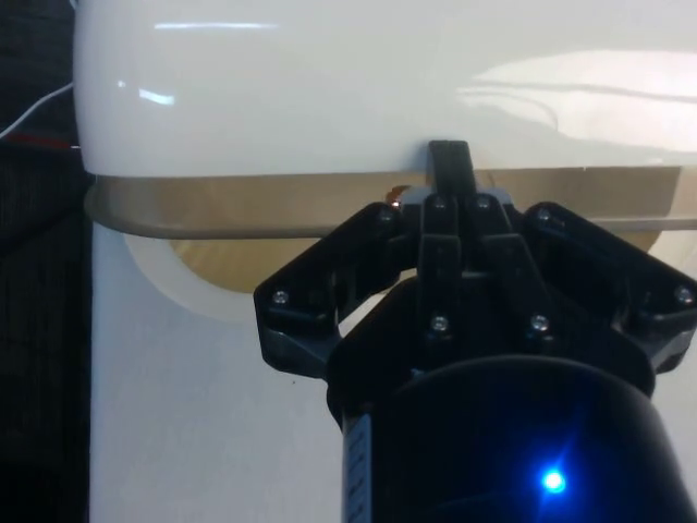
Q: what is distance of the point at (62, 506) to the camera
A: Close to 1551mm.
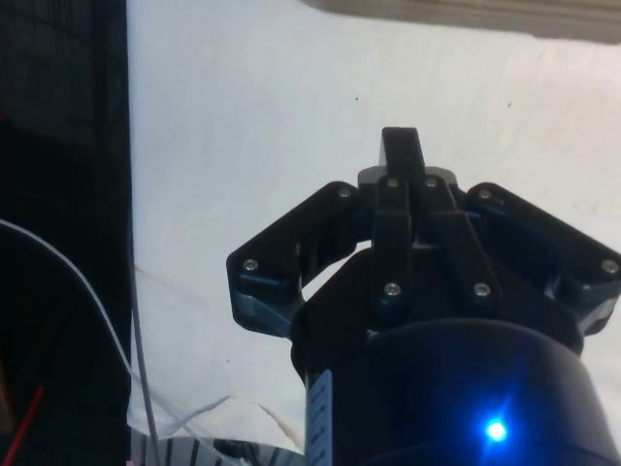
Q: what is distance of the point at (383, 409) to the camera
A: Close to 111mm.
